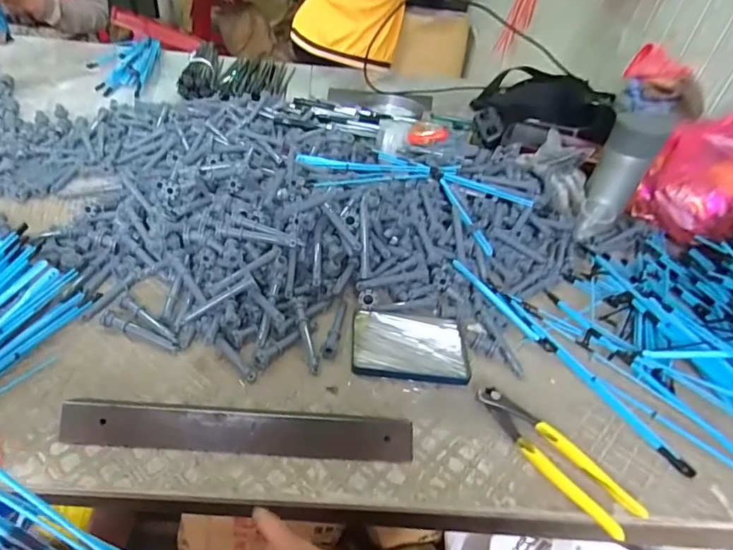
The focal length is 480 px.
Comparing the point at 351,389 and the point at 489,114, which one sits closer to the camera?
the point at 351,389

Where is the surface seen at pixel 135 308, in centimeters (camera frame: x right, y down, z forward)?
(-26.3, 3.8, 51.9)

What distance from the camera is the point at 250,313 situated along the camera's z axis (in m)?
0.53

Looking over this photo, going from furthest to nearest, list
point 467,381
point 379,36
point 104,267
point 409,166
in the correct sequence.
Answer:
point 379,36, point 409,166, point 104,267, point 467,381

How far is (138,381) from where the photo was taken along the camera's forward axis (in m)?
0.46

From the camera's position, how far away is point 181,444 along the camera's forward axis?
0.41m

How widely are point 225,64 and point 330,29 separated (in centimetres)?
81.4

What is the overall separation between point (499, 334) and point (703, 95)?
67.7 cm

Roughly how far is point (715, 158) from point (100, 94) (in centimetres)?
110.1

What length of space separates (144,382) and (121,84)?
2.806 ft

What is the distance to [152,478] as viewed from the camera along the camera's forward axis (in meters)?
0.38

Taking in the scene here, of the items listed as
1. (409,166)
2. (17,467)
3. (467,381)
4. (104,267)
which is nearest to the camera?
(17,467)

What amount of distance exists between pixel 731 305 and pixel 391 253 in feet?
1.36

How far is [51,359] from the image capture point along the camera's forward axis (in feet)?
1.49

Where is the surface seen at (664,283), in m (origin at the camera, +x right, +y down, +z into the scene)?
(0.394, 0.015, 0.693)

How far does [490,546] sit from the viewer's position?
0.73 metres

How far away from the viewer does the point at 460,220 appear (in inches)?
26.86

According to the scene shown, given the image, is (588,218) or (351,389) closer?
(351,389)

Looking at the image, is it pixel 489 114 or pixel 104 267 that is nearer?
pixel 104 267

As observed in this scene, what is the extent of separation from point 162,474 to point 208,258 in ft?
0.86

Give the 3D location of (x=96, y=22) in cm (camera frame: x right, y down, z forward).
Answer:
(-82.2, -76.4, 144.1)

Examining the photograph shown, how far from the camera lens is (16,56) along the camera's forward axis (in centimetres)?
118.2

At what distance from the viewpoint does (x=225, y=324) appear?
1.664 feet
